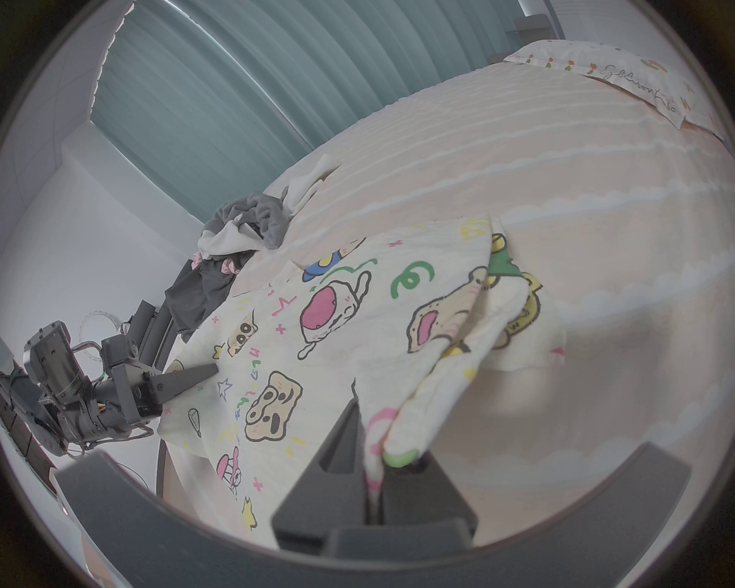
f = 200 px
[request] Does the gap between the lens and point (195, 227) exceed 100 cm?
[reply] Yep.
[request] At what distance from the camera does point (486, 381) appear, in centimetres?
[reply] 8.5 cm.
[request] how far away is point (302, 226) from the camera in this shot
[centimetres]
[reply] 32.9 cm.
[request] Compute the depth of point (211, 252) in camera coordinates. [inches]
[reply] 15.9 in.
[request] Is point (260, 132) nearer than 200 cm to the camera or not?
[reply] Yep.
